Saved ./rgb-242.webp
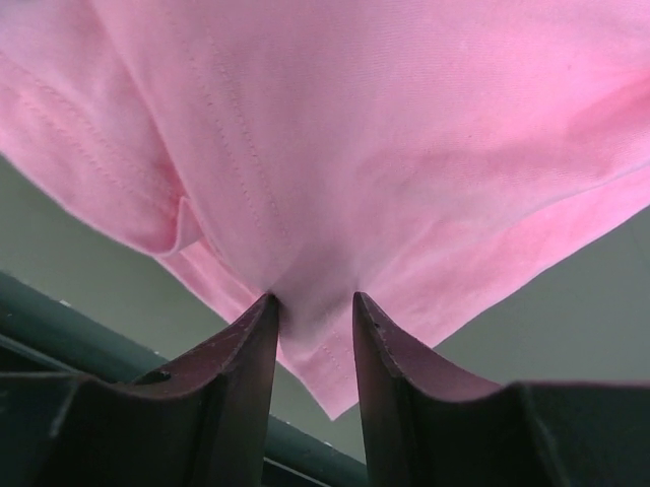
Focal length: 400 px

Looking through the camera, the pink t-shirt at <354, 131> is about 0.124 meters away.
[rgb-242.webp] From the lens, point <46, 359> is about 0.152 meters away.
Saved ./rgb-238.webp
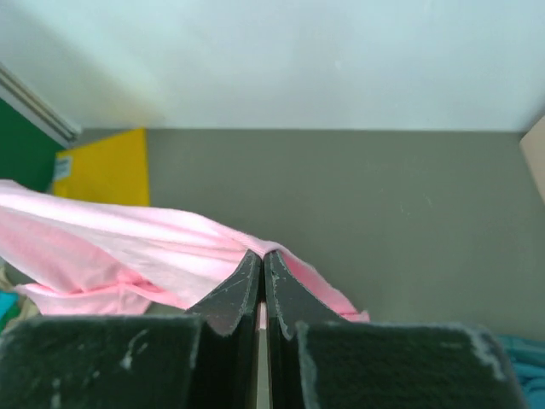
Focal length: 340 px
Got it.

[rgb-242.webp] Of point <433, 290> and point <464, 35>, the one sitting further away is point <433, 290>.
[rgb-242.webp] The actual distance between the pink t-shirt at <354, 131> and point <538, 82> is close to 0.066 meters.
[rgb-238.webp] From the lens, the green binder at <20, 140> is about 0.793 meters away.
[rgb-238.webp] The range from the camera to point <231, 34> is 0.580 meters.
